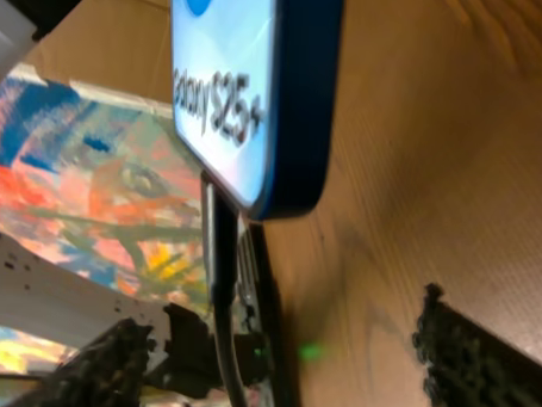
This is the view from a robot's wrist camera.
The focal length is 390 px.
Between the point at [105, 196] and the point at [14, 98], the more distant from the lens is the point at [105, 196].
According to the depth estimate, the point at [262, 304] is 51.8 cm from the camera.
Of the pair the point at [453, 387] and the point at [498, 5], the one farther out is the point at [498, 5].
